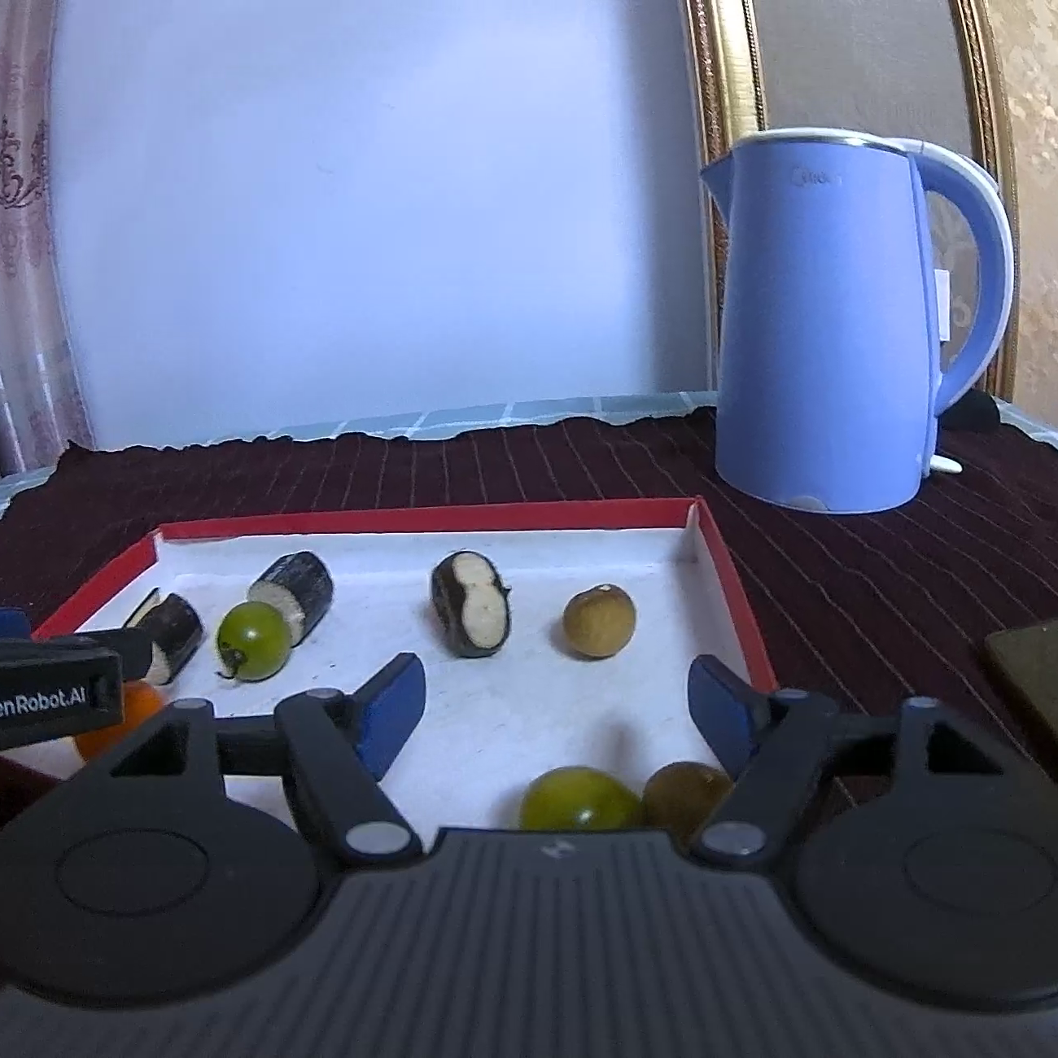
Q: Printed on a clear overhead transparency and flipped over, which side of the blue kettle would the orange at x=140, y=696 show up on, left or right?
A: right
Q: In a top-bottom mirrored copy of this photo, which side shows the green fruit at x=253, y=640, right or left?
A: left
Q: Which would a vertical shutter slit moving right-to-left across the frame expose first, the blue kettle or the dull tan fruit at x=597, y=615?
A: the blue kettle
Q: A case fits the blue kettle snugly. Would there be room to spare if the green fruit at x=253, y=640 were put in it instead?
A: yes
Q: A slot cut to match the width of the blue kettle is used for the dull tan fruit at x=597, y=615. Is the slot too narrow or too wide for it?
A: too wide
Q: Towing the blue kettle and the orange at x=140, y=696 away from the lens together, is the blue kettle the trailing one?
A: no
